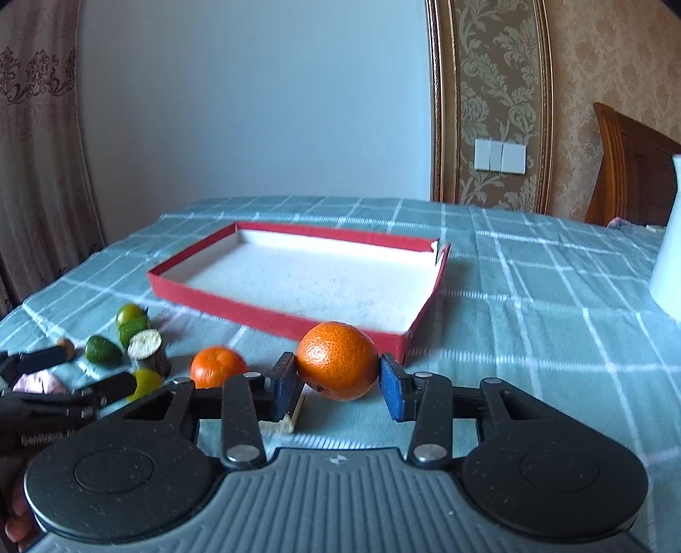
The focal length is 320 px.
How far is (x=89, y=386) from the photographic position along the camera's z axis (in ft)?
0.46

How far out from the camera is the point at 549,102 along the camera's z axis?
68.3 cm

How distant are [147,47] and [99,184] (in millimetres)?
542

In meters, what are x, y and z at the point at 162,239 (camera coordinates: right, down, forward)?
(-0.339, -0.087, 0.551)

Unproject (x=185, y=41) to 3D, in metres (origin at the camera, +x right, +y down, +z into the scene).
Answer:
(-0.489, -0.781, 0.715)

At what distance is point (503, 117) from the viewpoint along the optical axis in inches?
28.72

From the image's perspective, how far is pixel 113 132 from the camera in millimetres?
837

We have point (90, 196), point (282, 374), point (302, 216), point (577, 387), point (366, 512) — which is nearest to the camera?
point (366, 512)

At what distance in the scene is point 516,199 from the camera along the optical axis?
2.753 ft

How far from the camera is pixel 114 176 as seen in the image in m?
0.92

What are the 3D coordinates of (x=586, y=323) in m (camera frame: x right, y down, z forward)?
(0.271, 0.043, 0.266)

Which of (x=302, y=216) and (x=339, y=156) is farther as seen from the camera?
(x=339, y=156)

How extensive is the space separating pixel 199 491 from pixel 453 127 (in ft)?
2.99

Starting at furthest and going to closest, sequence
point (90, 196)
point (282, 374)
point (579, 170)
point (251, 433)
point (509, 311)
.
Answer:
point (90, 196) > point (579, 170) > point (509, 311) > point (282, 374) > point (251, 433)

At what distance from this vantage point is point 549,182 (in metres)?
0.81

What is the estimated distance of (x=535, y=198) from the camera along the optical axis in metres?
0.83

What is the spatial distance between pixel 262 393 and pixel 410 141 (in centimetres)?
90.5

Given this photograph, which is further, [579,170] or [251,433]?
[579,170]

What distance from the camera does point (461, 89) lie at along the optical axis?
70.3 centimetres

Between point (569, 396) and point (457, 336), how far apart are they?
0.388 ft

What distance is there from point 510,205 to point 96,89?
1491 mm

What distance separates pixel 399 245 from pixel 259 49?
797mm

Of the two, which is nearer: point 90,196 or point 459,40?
point 459,40
